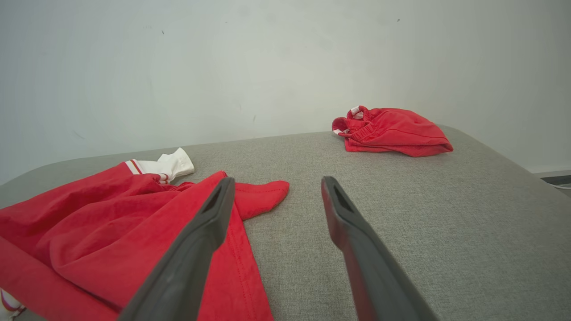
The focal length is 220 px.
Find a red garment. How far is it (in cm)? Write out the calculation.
Position in the image: (379, 129)
Endpoints: (331, 126), (444, 135)
Apparent span = √((444 − 331)² + (135 − 126)²) = 113 px
True span ≈ 18.0 cm
Depth = focal length × true span ÷ apparent span = 220 × 18.0 ÷ 113 = 35.0 cm
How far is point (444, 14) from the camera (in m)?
0.47
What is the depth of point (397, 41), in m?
0.51
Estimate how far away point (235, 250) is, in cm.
21.1
